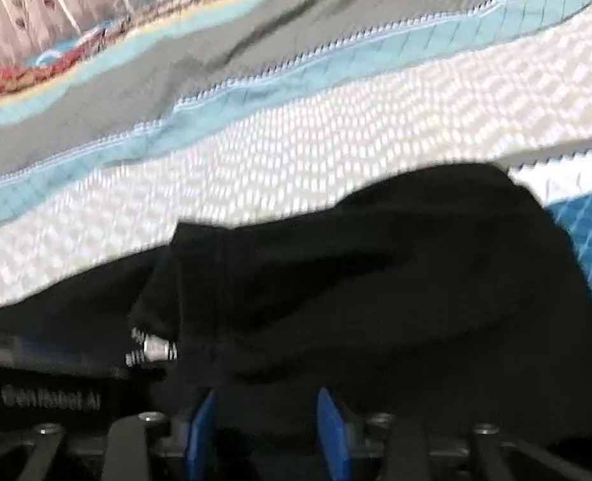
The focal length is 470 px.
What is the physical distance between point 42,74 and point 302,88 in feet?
3.128

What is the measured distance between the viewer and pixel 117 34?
3.476 ft

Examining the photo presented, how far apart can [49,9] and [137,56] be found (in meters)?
0.790

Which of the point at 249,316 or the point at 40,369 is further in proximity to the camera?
the point at 249,316

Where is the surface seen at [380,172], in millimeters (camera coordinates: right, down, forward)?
(61, -49, 334)

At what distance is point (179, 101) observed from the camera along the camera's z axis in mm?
634

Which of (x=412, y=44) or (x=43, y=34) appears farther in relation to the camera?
(x=43, y=34)

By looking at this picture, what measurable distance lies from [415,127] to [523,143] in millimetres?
98

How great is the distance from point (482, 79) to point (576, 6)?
0.752 ft

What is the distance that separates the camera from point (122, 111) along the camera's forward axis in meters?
0.671

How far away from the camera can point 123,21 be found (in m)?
1.106

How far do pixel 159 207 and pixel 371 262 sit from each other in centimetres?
32.3

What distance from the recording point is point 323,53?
578 millimetres

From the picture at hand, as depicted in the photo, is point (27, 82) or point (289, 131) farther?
point (27, 82)

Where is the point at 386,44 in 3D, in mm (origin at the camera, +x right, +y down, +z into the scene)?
(114, -245, 550)

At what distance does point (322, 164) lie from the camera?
0.380 m

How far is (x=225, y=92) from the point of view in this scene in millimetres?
606

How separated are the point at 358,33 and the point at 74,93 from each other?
52.6 cm

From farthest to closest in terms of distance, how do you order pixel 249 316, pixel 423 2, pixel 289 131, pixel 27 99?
pixel 27 99
pixel 423 2
pixel 289 131
pixel 249 316

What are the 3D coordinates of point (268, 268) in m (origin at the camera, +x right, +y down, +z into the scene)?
(-0.010, 0.010, 0.172)

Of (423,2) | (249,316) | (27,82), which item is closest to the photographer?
(249,316)

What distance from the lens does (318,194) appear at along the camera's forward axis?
1.115 ft

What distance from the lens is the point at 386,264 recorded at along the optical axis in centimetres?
17.0
